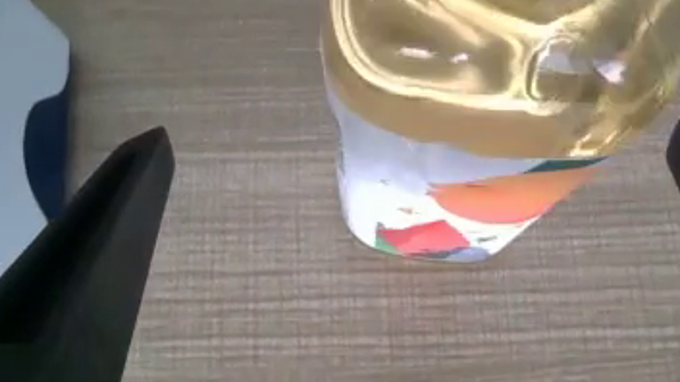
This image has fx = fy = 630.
What distance separates the spot at column 266, row 346 from the camera?
Answer:
24.0 centimeters.
Guess how far the spot at column 230, row 199 is from the lens.
Answer:
25.7 centimeters.
Camera-to-spot at column 628, row 172 range?
Answer:
25.9 centimeters.
What's the camera's distance to the spot at column 291, row 344?
Answer:
24.1 centimeters.
depth from camera for the spot at column 642, row 213
Answer:
25.3 centimeters.
how far away is the spot at column 176, row 290 from the camera in this shot
Answer:
24.7 centimeters.
Where along the depth axis is the spot at column 353, row 313, counting from the camera?
Answer:
24.4 centimeters.
